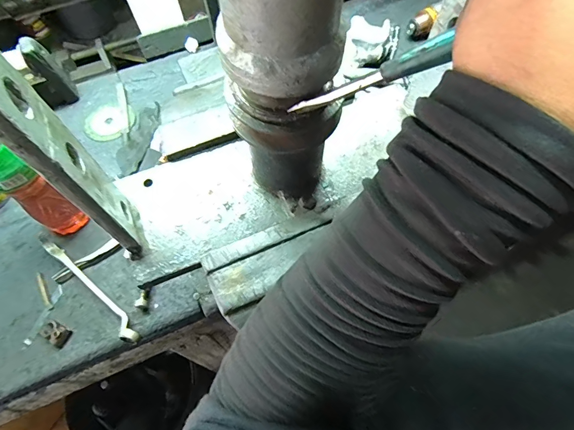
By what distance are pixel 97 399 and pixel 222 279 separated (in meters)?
0.807

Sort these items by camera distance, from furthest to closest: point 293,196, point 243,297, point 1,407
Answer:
point 1,407 → point 293,196 → point 243,297

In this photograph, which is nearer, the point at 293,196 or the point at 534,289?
the point at 293,196

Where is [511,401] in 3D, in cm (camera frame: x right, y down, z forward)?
(10.9, 9.1, 17.1)

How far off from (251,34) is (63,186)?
13.0 cm

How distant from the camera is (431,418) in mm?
168

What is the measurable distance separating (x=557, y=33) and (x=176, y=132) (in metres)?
0.301

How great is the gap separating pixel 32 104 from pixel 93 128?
0.588 metres

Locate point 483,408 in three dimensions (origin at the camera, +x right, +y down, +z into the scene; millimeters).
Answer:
(94, 92, 168)

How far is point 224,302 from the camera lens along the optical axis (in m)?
0.262

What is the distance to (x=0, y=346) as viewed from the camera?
1.724ft

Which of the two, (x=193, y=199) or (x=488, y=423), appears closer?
(x=488, y=423)

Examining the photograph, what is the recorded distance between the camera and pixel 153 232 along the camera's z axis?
0.980 ft

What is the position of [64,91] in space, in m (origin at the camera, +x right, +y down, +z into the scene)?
(-0.442, -0.246, 0.698)

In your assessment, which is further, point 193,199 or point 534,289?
point 534,289

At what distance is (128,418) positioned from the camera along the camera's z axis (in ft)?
2.886

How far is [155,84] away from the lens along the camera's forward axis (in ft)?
2.513

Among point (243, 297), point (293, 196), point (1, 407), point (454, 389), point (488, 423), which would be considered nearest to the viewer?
point (488, 423)

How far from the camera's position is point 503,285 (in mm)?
1316

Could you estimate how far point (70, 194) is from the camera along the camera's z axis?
0.200 metres

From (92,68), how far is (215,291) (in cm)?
96.2

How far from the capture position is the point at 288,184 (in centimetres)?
30.1

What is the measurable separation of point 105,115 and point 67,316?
0.401 metres
